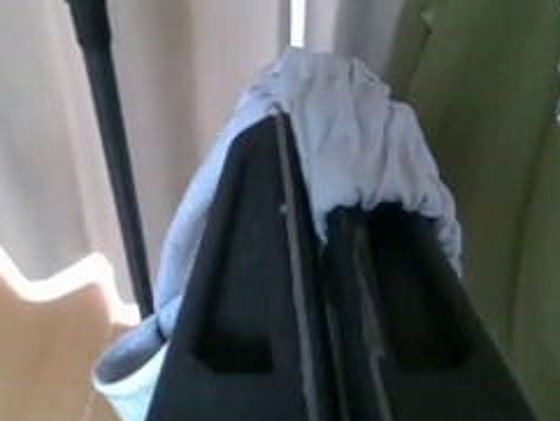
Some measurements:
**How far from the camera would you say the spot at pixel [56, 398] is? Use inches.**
The depth is 47.8 inches.

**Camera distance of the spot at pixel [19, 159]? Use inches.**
39.6 inches or so.

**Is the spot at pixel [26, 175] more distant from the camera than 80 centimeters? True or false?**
True.

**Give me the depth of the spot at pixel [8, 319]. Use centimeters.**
Roughly 128.4 centimeters from the viewpoint.

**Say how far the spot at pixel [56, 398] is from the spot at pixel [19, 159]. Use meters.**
Close to 0.425 meters.

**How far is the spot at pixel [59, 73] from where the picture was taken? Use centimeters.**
Depth: 92.3 centimeters.

